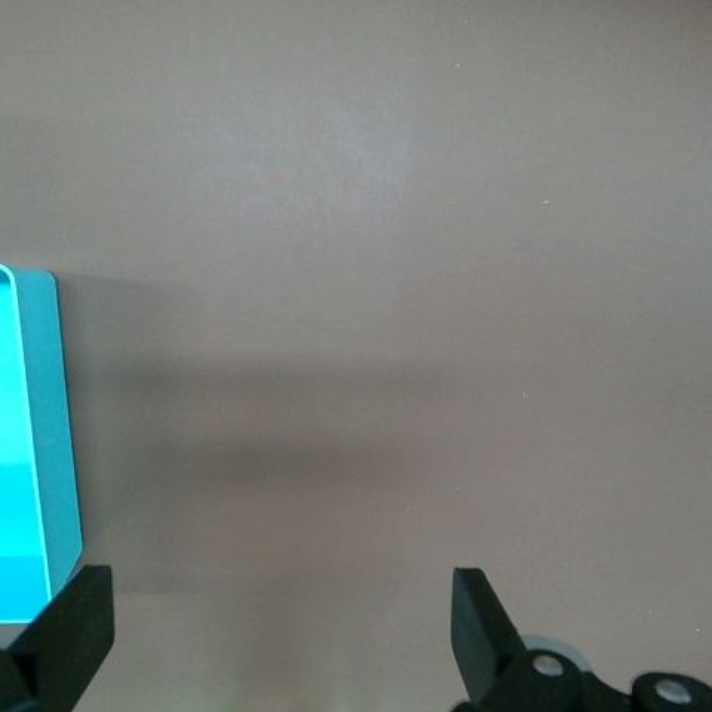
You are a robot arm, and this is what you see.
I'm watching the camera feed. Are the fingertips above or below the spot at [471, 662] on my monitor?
above

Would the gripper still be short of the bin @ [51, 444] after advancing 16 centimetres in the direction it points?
yes

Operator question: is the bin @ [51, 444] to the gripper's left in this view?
yes

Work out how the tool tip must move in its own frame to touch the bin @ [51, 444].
left: 24.2 centimetres, down: 4.6 centimetres and forward: 36.3 centimetres

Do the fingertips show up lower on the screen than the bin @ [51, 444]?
yes

